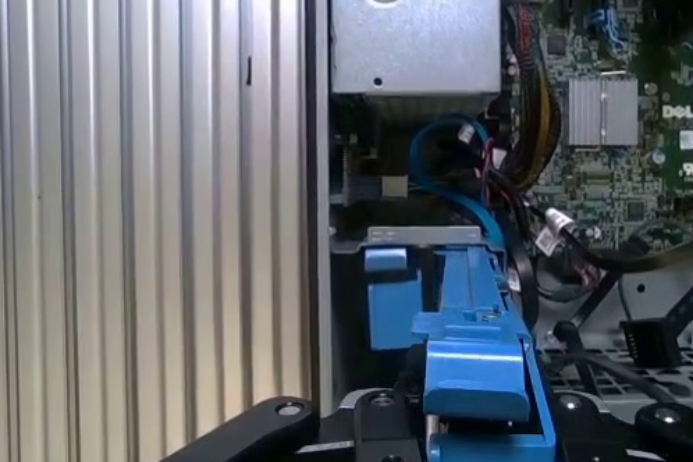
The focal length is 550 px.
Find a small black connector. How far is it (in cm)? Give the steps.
Pixel: (653, 348)
Edge pixels: (647, 319), (655, 367)
Size in pixels = √((655 - 647)² + (367 - 319)²) = 49 px
Physical size ≈ 1.4 cm
Depth = focal length · physical size / size in pixels = 550 · 1.4 / 49 = 15.7 cm
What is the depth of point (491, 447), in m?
0.10
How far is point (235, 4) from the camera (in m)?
0.36
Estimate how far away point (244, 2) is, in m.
0.36
